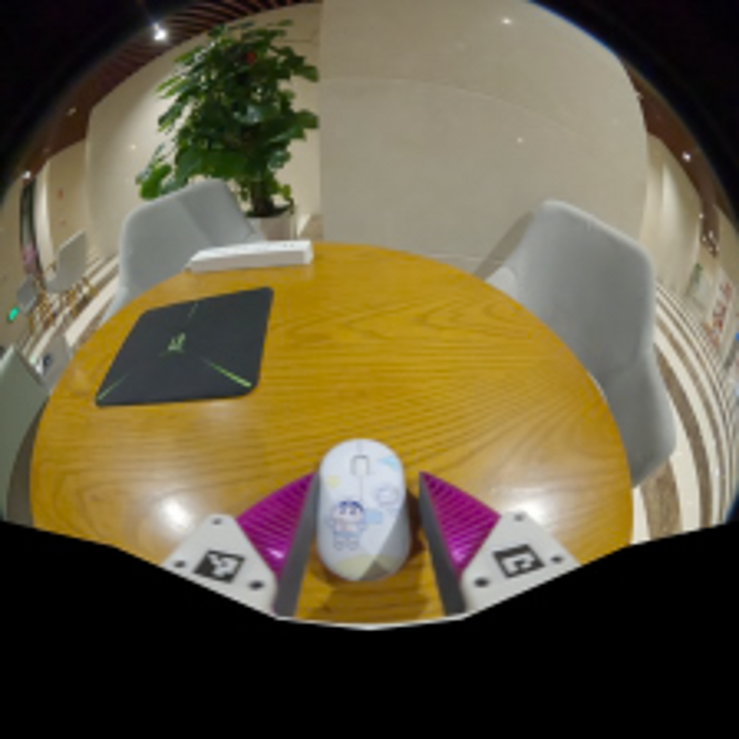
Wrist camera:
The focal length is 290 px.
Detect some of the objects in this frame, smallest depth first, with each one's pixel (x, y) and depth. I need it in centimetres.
1. black mouse pad: [186, 351], 30.0 cm
2. white box: [262, 252], 43.5 cm
3. gray chair: [160, 235], 77.6 cm

